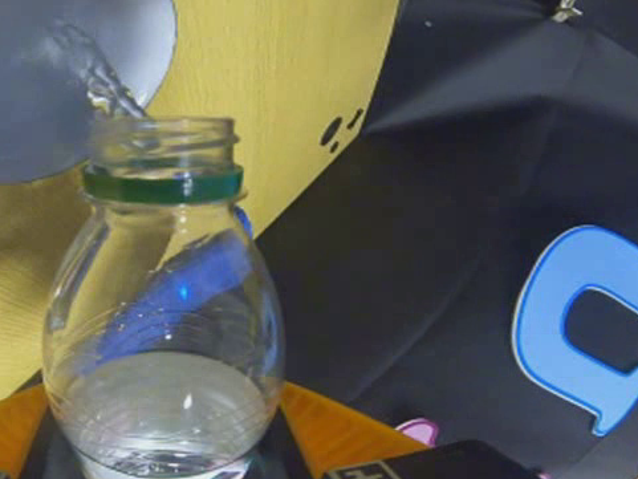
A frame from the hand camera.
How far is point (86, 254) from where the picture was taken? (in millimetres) ~83 mm
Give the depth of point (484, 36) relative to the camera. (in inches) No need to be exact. ~24 in
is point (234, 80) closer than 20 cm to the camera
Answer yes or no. No
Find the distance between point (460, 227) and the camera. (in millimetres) ~592 mm
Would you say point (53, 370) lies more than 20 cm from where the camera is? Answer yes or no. No
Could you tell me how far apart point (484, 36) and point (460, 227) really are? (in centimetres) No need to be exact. ~36 cm
